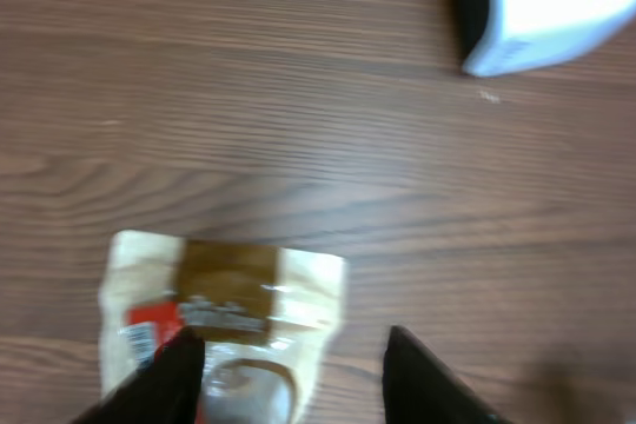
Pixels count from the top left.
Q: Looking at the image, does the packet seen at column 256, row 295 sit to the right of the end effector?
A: No.
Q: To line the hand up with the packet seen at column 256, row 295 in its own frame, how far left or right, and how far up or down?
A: Left 2.0 centimeters, then down 8.2 centimeters.
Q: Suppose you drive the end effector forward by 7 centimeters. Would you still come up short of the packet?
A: Yes.
